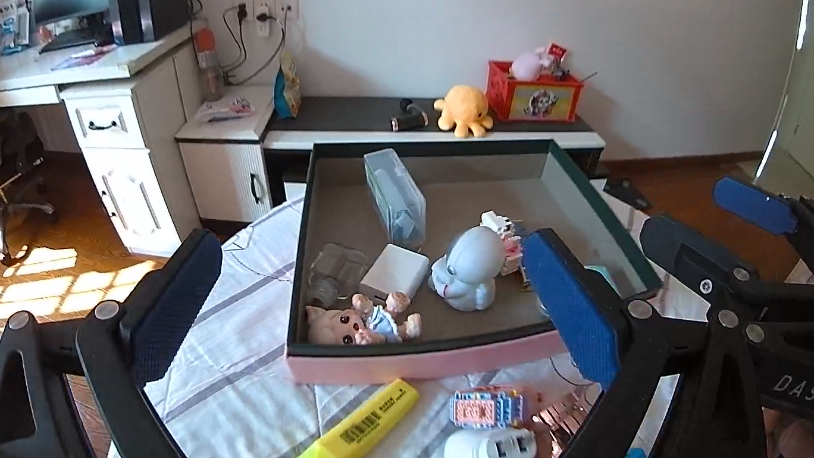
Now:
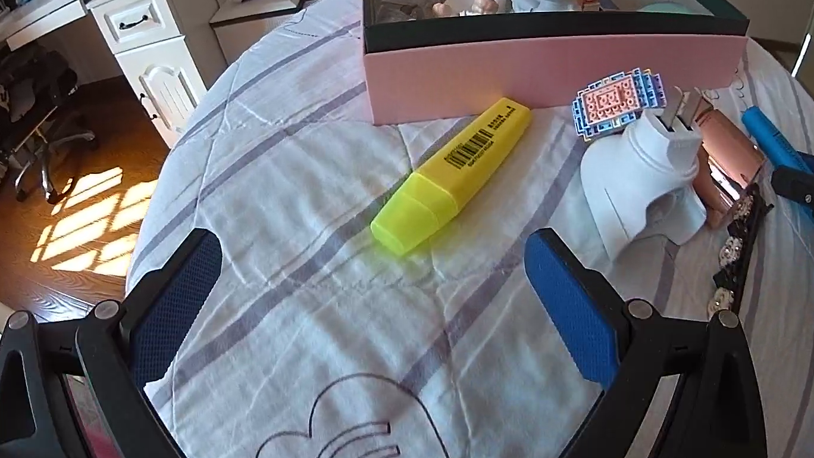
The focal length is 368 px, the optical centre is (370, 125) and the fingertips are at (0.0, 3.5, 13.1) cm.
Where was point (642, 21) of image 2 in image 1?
[531, 330]
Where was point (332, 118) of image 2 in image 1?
[264, 373]
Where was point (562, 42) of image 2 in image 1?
[451, 354]
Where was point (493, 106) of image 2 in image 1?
[389, 387]
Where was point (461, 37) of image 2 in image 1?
[366, 353]
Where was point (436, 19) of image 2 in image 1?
[347, 339]
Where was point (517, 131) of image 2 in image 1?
[403, 411]
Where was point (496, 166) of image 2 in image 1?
[380, 438]
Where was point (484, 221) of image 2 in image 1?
out of view
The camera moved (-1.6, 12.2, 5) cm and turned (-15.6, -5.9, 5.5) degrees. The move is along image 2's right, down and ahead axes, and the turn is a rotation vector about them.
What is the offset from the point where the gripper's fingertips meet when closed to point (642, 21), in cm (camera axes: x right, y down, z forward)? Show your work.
Match in image 1: (531, 330)
Lens distortion: too large to triangulate
Depth by eye ≈ 15.5 cm
Right of the camera ≈ 15.0 cm
Down from the camera ≈ -5.8 cm
From the fingertips = (right, down, depth) - fingertips = (15.0, -5.8, 15.5) - (0.0, 3.5, 13.1) = (15.0, -9.3, 2.4) cm
Between the fingers? no
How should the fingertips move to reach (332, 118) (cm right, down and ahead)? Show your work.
Match in image 1: (264, 373)
Lens distortion: too large to triangulate
Depth by eye ≈ 20.4 cm
Right of the camera = (x - centre x) * depth / focal length = (332 - 370) * 20.4 / 368 = -2.1 cm
Down from the camera = (y - centre y) * depth / focal length = (118 - 125) * 20.4 / 368 = -0.4 cm
From the fingertips = (right, down, depth) - fingertips = (-2.1, -0.4, 20.4) - (0.0, 3.5, 13.1) = (-2.1, -3.9, 7.3) cm
Between the fingers? no
